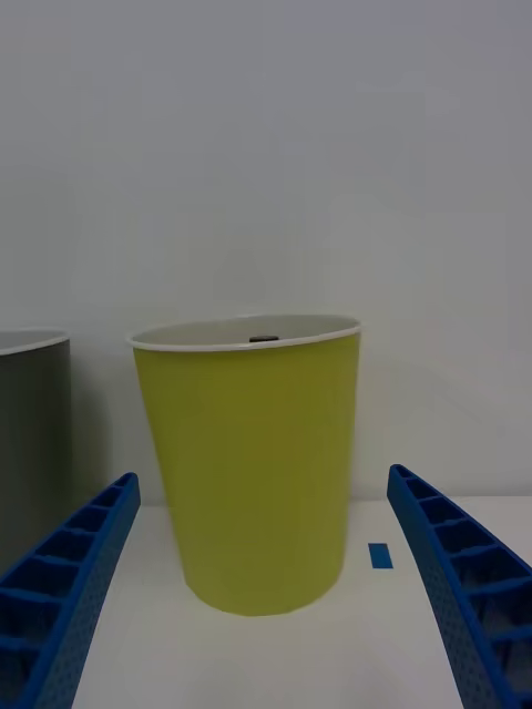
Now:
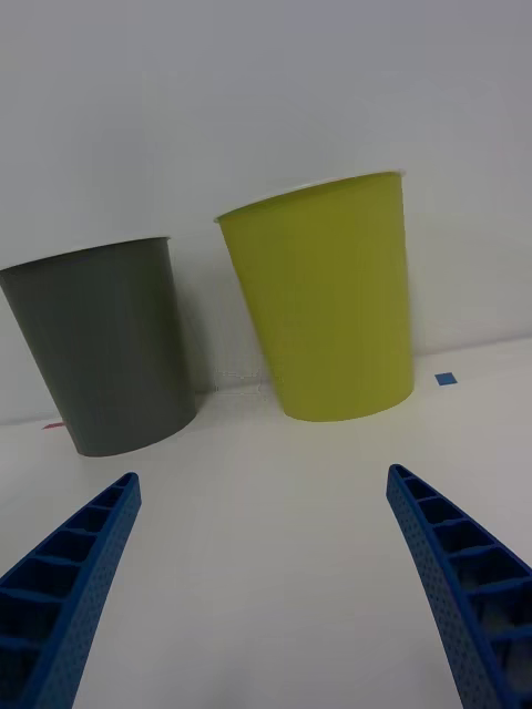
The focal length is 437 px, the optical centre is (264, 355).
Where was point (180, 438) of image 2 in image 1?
hidden
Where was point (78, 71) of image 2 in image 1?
out of view
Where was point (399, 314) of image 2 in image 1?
[339, 492]
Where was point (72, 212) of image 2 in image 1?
out of view
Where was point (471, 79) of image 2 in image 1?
[446, 218]
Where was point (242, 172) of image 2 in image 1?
[177, 268]
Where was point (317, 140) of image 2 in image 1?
[270, 249]
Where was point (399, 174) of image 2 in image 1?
[357, 333]
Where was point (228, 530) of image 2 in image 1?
out of view
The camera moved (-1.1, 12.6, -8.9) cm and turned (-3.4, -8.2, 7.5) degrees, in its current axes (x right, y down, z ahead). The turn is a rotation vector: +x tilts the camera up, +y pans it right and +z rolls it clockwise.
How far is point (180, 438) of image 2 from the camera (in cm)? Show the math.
In image 1: hidden, so can't triangulate
Depth by eye ≈ 51.1 cm
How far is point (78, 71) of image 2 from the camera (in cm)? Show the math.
In image 1: out of view, so can't triangulate
Depth by eye ≈ 55.4 cm
